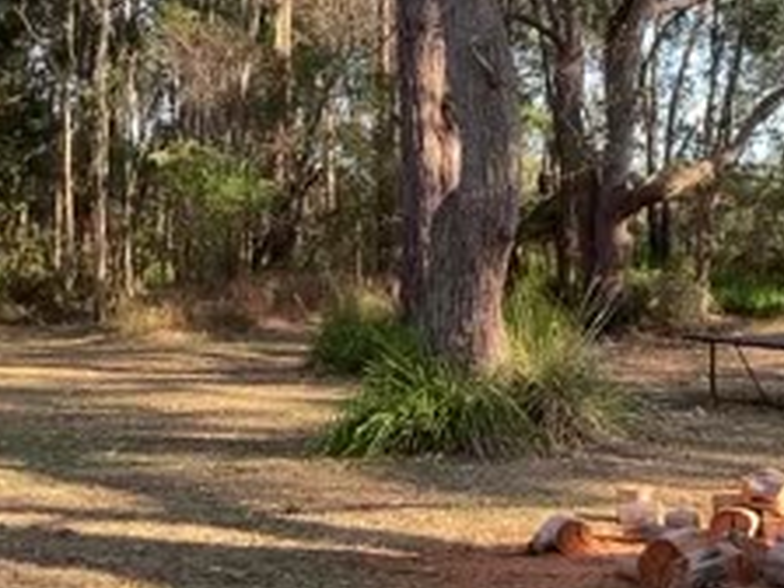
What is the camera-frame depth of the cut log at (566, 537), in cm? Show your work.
Opposite edges: (529, 540), (598, 542)
True size across the line of sight ≈ 26.3 cm
Size in the image = √((598 − 529)² + (542 − 540)²) = 69 px
Focal length ≈ 1600 px
Distance = focal length × true size / size in the image = 1600 × 26.3 / 69 = 609.9 cm
